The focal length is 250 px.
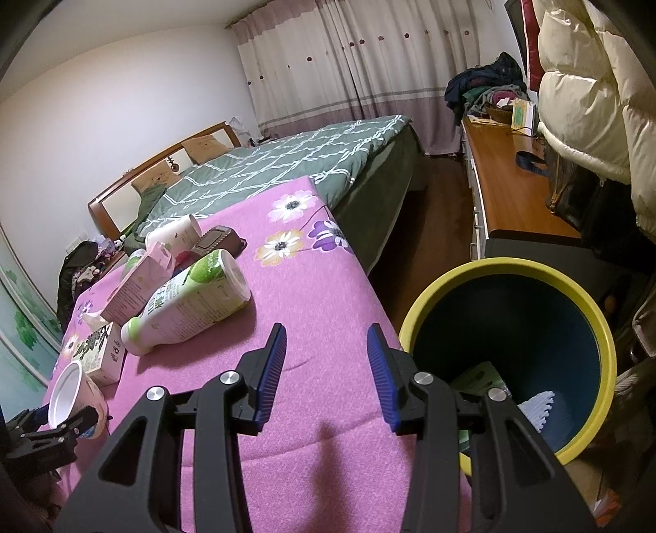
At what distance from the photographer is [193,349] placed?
0.664ft

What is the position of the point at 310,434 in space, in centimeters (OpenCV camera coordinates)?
(-0.8, 9.7, 12.4)

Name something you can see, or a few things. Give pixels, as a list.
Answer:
- bin (591,320)

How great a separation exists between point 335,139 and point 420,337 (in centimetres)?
158.5

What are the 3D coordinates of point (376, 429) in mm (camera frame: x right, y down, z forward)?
(28, 89, 117)

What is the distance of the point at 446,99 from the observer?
5.051 ft

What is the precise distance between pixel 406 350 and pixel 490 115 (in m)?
1.803

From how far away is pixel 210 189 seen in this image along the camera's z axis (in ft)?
5.172

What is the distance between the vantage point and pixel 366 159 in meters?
1.037

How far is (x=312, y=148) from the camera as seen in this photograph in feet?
4.874

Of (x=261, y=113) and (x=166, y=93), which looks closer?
(x=166, y=93)

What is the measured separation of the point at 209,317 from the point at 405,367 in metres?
0.179

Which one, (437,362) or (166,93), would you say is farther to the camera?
(166,93)

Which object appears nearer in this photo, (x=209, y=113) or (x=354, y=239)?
(x=354, y=239)

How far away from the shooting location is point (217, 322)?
222mm

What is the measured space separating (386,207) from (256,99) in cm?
289.3

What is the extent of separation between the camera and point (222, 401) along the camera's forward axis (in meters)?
0.065

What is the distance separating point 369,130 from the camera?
147.1cm
